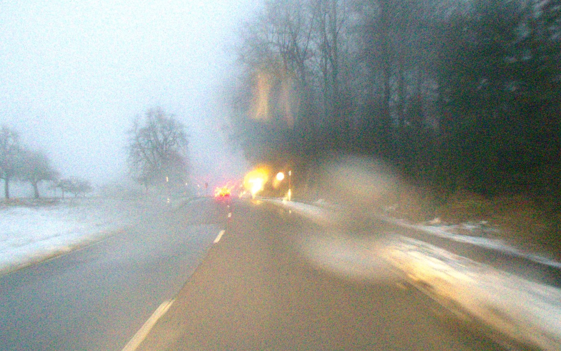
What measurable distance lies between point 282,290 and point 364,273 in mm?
2039

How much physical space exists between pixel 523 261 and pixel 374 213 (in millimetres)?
17184

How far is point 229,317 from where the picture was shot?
260 inches

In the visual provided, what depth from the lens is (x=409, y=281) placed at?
892 cm

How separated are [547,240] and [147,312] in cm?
1051

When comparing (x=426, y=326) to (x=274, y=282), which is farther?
(x=274, y=282)

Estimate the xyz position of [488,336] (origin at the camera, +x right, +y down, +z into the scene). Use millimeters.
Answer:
(2136, 1574, 5733)

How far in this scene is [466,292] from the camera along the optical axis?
7.58m

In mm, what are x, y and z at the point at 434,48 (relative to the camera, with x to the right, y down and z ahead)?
(5428, -4244, 19760)

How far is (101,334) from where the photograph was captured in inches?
231

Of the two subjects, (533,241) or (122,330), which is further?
(533,241)

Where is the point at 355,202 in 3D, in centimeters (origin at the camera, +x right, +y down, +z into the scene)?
(491, 167, 3672)

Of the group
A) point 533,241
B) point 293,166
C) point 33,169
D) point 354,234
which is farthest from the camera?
point 33,169

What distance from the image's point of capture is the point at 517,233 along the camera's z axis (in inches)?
567

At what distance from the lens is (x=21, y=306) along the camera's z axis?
24.9 feet

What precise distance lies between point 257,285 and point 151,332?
292cm

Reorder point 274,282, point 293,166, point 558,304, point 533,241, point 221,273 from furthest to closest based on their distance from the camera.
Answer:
point 293,166 → point 533,241 → point 221,273 → point 274,282 → point 558,304

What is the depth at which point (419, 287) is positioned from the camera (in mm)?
8328

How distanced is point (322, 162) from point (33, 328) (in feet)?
135

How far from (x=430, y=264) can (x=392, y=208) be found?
831 inches

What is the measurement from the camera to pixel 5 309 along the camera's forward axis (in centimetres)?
748

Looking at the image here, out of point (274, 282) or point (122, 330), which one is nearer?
point (122, 330)

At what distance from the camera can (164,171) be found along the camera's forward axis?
133 ft
